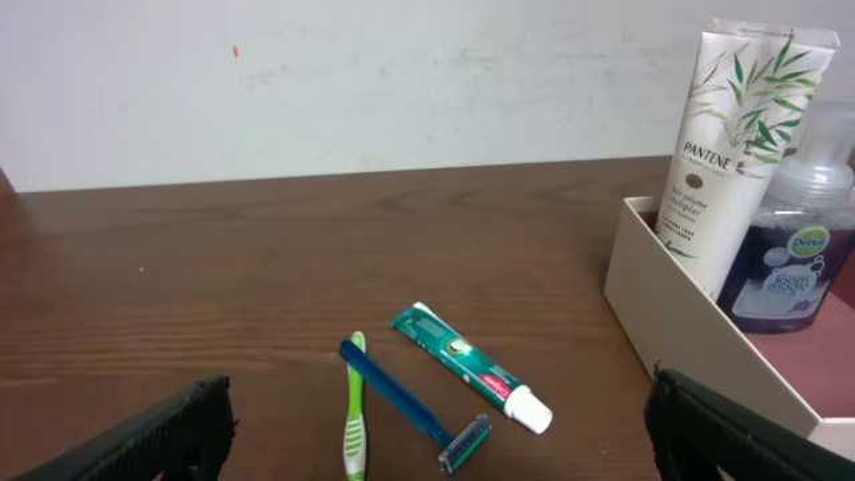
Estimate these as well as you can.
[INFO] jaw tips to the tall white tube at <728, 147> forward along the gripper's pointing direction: 17cm
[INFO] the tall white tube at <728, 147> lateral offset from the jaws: right 17cm
